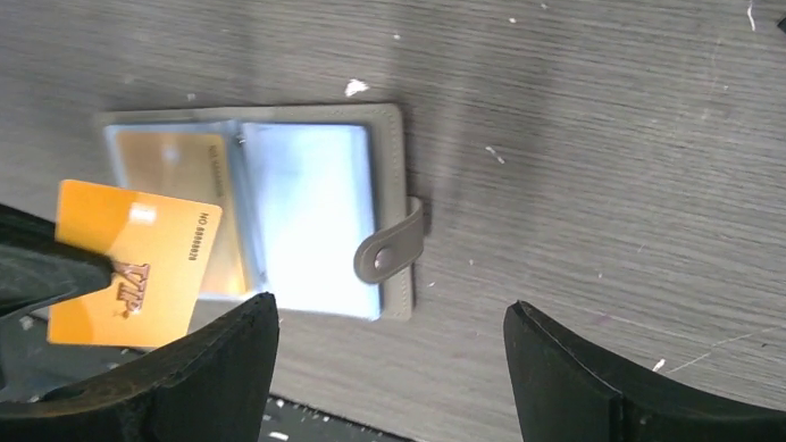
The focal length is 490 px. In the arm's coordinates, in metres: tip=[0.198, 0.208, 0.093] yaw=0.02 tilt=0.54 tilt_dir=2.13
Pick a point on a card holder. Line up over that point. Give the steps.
Card holder: pixel (328, 248)
Going straight down, the gripper lands at: (448, 219)
Gap right in the picture ≈ -0.054 m
Gap up in the picture ≈ -0.017 m
Picture right, in the arm's axes = (cos(yaw), sin(yaw)) = (cos(0.02), sin(0.02)) = (1.000, 0.020)
Picture up, in the arm's axes = (-sin(yaw), cos(yaw)) = (-0.020, 1.000)
Move = gap right × picture right + gap up × picture up = -0.054 × (1.000, 0.020) + (-0.017) × (-0.020, 1.000) = (-0.054, -0.018) m
New position = tip + move = (0.198, 0.208) + (-0.054, -0.018) = (0.144, 0.190) m
Length of the move = √((-0.054)² + (-0.018)²) = 0.057 m
Lined up already (within 0.02 m)? 0.057 ≥ 0.02, so no
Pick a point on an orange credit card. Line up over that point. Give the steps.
Orange credit card: pixel (148, 230)
Going straight down, the gripper lands at: (448, 219)
Gap right in the picture ≈ -0.112 m
Gap up in the picture ≈ 0.003 m
Picture right, in the arm's axes = (cos(yaw), sin(yaw)) = (cos(0.02), sin(0.02)) = (1.000, 0.020)
Picture up, in the arm's axes = (-sin(yaw), cos(yaw)) = (-0.020, 1.000)
Move = gap right × picture right + gap up × picture up = -0.112 × (1.000, 0.020) + 0.003 × (-0.020, 1.000) = (-0.112, 0.001) m
New position = tip + move = (0.198, 0.208) + (-0.112, 0.001) = (0.086, 0.209) m
Length of the move = √((-0.112)² + 0.001²) = 0.112 m
Lined up already (within 0.02 m)? 0.112 ≥ 0.02, so no
